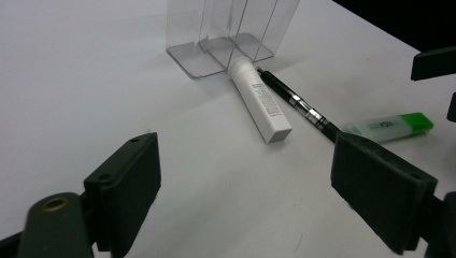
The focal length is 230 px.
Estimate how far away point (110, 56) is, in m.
0.22
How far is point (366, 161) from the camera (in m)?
0.08
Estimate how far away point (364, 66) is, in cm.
34.2
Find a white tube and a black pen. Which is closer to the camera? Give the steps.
White tube: at (272, 125), depth ≈ 18.8 cm
Black pen: at (327, 127), depth ≈ 22.0 cm
Compare the depths: 18.8 < 22.0
Answer: white tube
